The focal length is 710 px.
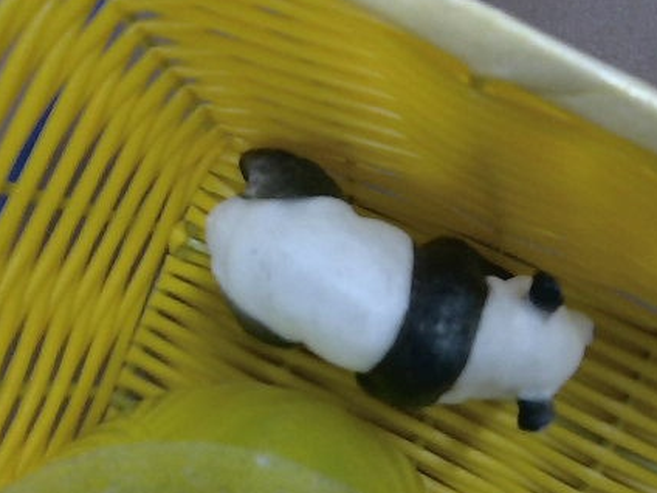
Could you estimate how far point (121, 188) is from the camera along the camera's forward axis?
167 mm

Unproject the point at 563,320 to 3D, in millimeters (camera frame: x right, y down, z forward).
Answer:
(48, 15, 143)

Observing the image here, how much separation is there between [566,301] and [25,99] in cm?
12.3

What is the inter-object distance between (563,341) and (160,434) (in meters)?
0.08

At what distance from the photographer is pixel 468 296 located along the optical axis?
13.6 cm

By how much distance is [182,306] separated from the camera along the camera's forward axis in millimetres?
184

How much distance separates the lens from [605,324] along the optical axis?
0.17 metres

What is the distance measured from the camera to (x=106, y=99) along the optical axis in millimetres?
155

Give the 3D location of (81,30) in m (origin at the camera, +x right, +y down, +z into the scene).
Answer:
(-0.048, -0.042, 0.144)

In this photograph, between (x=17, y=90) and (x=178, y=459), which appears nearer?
(x=178, y=459)

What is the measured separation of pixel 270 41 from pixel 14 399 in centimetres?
9.8

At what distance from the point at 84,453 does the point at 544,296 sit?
89mm

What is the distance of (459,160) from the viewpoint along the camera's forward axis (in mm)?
139

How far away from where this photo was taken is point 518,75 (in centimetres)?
10.7

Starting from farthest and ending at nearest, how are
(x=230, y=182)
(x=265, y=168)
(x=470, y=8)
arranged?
1. (x=230, y=182)
2. (x=265, y=168)
3. (x=470, y=8)

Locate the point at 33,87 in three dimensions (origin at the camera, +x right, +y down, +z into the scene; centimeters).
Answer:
(-5.6, -3.0, 14.2)

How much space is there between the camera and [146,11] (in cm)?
14.6

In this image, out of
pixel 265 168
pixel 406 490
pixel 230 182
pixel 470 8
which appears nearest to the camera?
pixel 470 8

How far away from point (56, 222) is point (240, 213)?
4.4 centimetres

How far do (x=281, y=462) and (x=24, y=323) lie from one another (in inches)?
3.02

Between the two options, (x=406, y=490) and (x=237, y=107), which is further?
(x=237, y=107)

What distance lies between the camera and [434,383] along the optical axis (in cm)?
13.5

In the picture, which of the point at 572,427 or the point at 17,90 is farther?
the point at 572,427
